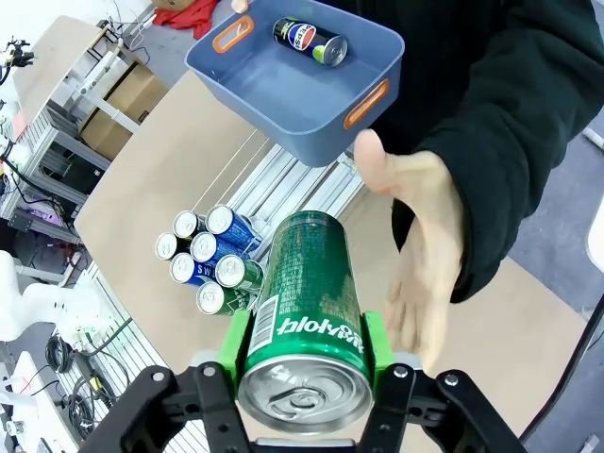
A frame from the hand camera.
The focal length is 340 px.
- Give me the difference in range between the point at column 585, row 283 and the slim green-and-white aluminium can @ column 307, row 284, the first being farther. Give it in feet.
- 3.4 feet
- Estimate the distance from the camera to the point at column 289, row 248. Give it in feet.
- 0.6 feet
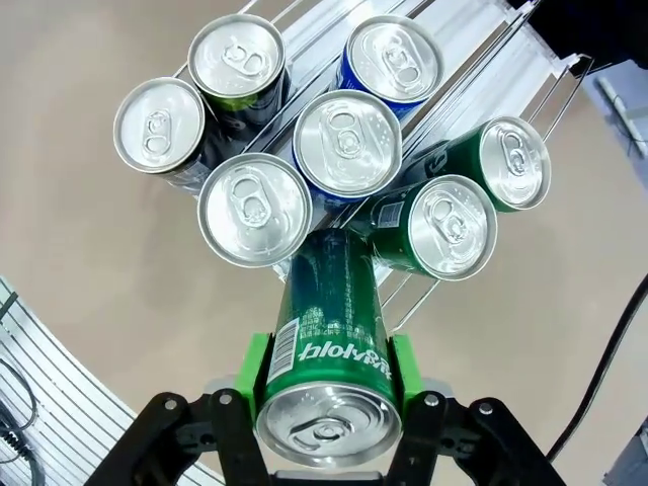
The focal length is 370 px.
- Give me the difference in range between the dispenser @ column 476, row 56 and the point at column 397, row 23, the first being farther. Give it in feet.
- 0.5 feet
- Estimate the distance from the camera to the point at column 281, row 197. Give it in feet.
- 0.5 feet
